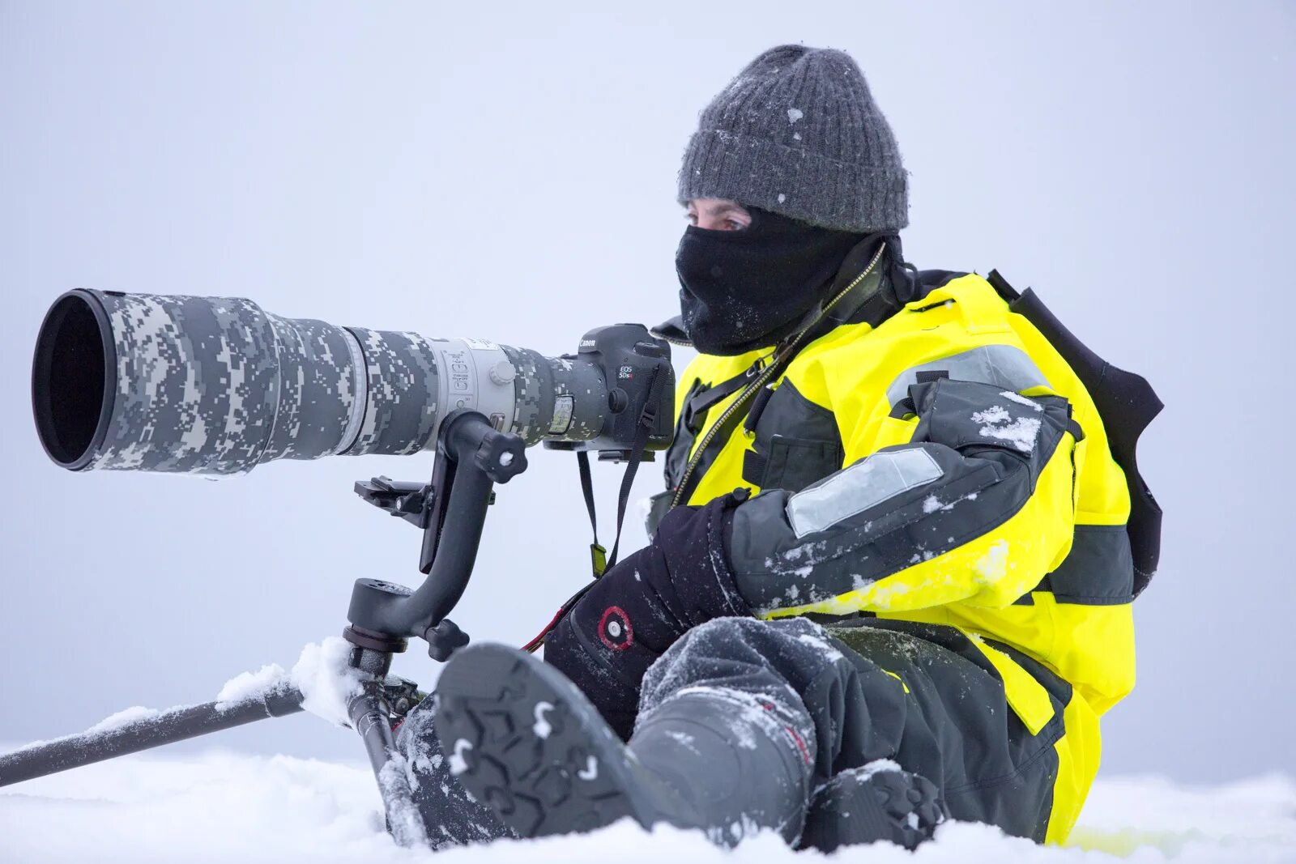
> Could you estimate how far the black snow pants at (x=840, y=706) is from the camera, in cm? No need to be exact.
140 centimetres.
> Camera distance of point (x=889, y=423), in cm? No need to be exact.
163 centimetres.
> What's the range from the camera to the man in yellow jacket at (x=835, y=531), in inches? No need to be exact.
60 inches.
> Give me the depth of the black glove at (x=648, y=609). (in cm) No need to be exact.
157 centimetres.
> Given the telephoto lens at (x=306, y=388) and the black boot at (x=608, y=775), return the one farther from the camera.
The telephoto lens.
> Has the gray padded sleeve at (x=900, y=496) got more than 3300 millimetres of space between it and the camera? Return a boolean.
False
